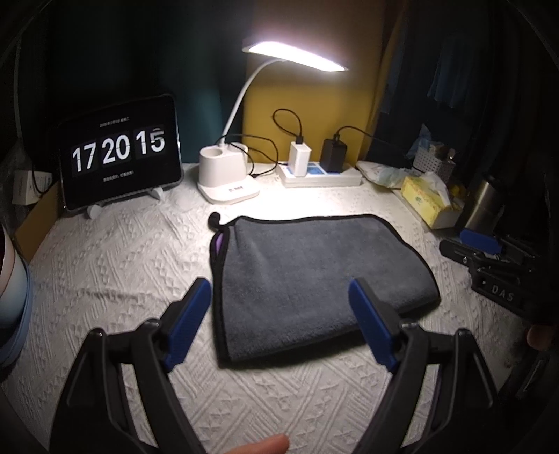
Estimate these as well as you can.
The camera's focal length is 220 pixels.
| lens-to-spot at pixel x=231, y=213 distance | 34 cm |
| proximity winner the spot at pixel x=323, y=378 vs the spot at pixel x=183, y=217 | the spot at pixel x=323, y=378 |
| sensor-to-spot at pixel x=209, y=364 distance | 16 cm |
| deeper of the spot at pixel x=324, y=139 and the spot at pixel x=193, y=228 | the spot at pixel x=324, y=139 |
| camera-to-spot at pixel x=238, y=301 distance | 21 cm |
| the spot at pixel x=323, y=378 distance from the spot at pixel x=238, y=301 | 12 cm |
